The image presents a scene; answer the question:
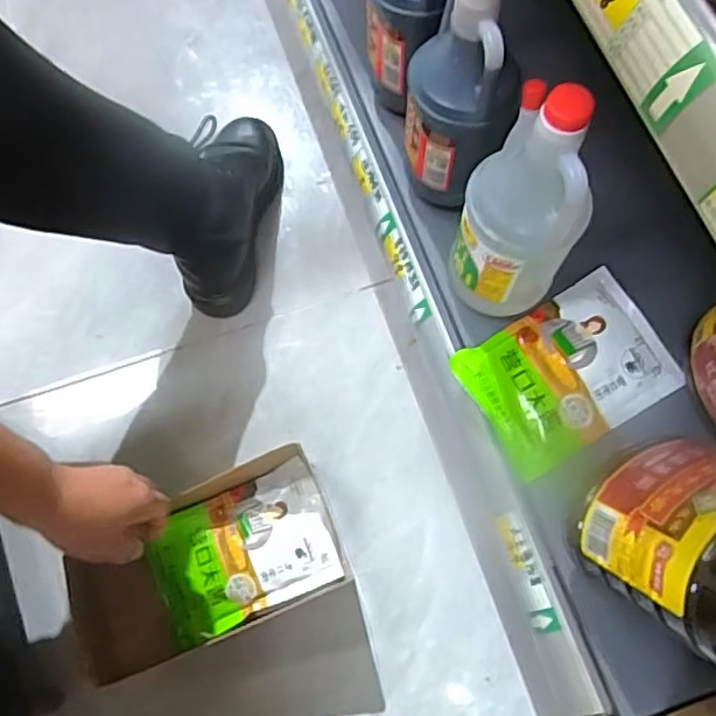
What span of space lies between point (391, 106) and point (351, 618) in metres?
0.502

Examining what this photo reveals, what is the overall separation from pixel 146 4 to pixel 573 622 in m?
0.936

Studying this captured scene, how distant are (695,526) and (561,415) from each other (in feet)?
0.572

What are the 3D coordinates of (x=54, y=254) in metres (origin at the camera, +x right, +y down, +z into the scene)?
(-0.367, -0.125, 0.794)

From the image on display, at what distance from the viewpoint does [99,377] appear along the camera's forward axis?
738mm

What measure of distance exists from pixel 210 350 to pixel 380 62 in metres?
0.354

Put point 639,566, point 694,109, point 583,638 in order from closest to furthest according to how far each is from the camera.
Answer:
point 694,109 < point 639,566 < point 583,638

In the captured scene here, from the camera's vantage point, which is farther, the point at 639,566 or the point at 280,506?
the point at 280,506

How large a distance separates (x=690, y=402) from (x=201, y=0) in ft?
2.670

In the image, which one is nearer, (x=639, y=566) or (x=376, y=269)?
(x=639, y=566)

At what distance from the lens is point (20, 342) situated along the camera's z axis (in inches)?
29.71

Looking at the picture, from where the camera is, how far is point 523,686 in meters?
0.630

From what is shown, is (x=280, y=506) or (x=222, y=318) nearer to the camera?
(x=280, y=506)

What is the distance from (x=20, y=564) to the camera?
0.662 meters

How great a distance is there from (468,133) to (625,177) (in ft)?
0.608

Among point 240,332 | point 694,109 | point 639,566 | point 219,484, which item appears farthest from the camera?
point 240,332

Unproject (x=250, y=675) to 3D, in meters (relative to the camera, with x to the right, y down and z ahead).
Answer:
(-0.107, 0.315, 0.651)

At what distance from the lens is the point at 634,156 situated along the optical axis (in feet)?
1.905

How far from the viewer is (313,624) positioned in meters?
0.661

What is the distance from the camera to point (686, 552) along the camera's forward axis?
0.373m

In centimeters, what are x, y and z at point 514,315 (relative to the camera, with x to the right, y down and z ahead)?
(13.4, -3.6, 56.3)

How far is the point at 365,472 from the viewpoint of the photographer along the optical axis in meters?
0.700

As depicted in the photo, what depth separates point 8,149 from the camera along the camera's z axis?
0.514 m
